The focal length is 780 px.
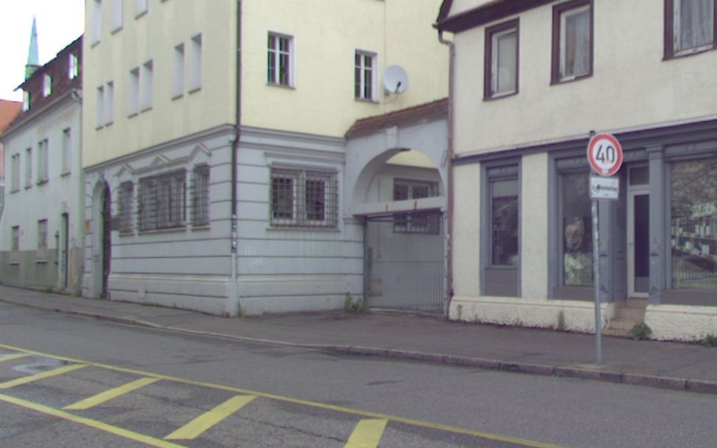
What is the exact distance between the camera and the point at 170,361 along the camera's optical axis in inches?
498

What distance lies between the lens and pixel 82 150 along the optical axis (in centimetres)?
2946

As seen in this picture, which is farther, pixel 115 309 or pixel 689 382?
pixel 115 309

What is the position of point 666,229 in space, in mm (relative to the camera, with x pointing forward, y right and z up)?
(12962, 5318, -87)

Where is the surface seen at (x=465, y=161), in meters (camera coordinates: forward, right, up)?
(17.23, 2.38, 1.35)

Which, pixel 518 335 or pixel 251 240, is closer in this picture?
pixel 518 335

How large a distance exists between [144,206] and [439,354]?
48.4 feet

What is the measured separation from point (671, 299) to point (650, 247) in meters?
0.95

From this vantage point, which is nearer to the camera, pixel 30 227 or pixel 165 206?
pixel 165 206

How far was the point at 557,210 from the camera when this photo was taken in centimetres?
1508

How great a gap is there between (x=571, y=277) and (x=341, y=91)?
29.9 ft

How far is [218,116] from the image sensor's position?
2003cm

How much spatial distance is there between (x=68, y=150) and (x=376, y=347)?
2252 cm

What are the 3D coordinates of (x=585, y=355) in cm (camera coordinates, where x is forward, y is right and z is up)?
(1141, 340, -194)

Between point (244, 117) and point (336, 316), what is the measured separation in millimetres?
5243

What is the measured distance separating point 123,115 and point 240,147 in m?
7.36

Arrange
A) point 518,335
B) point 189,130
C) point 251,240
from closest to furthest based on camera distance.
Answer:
point 518,335, point 251,240, point 189,130

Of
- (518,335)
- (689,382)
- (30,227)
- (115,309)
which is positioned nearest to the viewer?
(689,382)

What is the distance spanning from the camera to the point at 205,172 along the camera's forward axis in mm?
21111

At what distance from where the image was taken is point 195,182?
2144 cm

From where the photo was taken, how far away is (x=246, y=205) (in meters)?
20.0

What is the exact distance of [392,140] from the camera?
1956 cm

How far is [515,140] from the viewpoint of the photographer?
15986 mm
